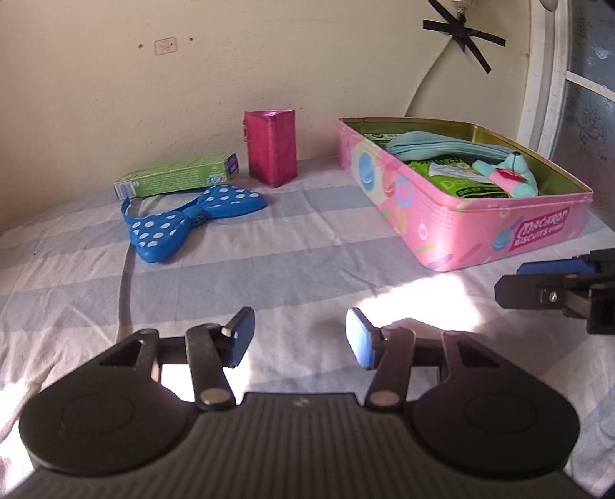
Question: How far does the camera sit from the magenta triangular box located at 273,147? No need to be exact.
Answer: Approximately 34 centimetres.

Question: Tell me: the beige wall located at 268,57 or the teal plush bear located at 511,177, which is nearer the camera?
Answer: The nearer one is the teal plush bear.

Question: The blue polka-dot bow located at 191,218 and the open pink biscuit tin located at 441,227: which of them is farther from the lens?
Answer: I think the blue polka-dot bow.

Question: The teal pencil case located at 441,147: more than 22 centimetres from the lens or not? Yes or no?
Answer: Yes.

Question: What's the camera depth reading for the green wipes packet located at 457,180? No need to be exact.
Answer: The camera is 26 centimetres from the green wipes packet located at 457,180.

